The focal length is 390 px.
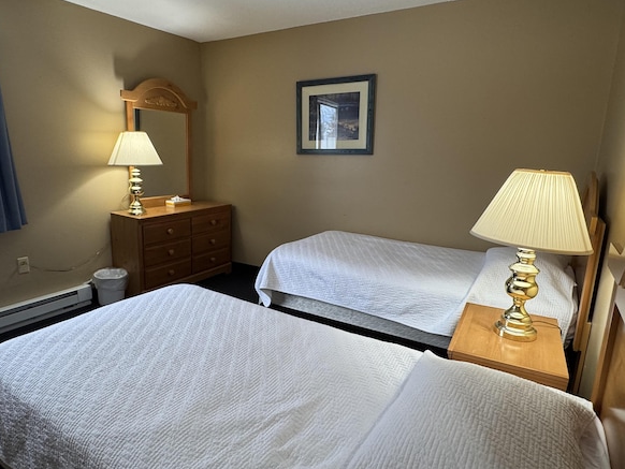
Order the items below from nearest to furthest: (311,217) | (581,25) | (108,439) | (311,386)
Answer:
(108,439) → (311,386) → (581,25) → (311,217)

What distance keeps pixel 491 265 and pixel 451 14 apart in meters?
1.97

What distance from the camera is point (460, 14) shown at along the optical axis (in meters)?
2.98

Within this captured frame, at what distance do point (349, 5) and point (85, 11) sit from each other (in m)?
2.10

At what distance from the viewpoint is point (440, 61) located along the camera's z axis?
3.09 m

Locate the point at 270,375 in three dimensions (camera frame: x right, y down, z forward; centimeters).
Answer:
(-14, 47, 129)

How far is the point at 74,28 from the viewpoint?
3.04m

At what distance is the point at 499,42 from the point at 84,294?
3.78 m

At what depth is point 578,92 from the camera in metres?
2.72

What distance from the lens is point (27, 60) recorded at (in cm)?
278

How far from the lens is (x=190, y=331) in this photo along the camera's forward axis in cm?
156

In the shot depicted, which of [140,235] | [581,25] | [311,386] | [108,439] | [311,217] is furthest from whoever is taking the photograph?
[311,217]

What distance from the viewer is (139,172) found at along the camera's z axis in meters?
3.56

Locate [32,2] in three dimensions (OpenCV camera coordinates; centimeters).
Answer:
(-200, -166, 277)

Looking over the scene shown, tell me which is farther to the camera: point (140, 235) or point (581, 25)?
point (140, 235)

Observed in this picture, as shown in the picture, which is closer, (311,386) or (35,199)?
(311,386)

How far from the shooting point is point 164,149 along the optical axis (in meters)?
3.84

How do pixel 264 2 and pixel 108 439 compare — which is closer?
pixel 108 439

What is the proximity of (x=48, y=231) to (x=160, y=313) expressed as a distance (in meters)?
1.97

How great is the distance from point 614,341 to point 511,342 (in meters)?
0.43

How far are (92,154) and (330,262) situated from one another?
2.22 m

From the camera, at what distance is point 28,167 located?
9.34ft

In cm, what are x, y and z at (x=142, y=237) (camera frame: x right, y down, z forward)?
(-142, 3, 322)
